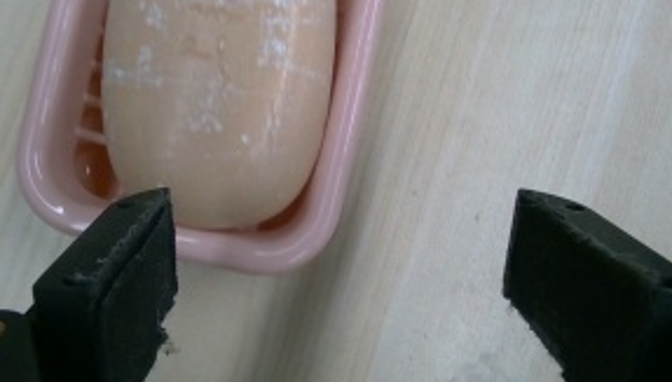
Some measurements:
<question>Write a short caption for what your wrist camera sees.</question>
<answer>Soap bar in a pink dish</answer>
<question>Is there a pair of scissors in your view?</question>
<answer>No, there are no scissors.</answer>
<question>Is the spot at pixel (279, 317) in front of the pink soap dish near (52, 160), as seen from the camera?</question>
<answer>No</answer>
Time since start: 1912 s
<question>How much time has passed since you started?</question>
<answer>1912 seconds have passed since the start.</answer>
<question>I want to know how far the pink soap dish near (52, 160) is from the spot at pixel (279, 317).</question>
<answer>Around 80 millimeters</answer>
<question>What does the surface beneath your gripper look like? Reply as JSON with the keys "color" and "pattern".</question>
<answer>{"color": "pale beige", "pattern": "wood grain"}</answer>
